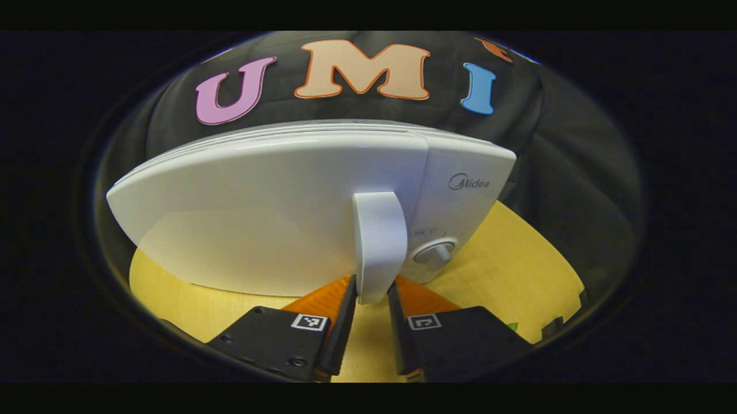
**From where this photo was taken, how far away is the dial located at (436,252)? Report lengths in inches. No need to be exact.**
6 inches

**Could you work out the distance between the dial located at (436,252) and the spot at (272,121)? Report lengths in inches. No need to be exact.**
20 inches

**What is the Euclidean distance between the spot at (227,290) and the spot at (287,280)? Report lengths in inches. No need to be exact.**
5 inches

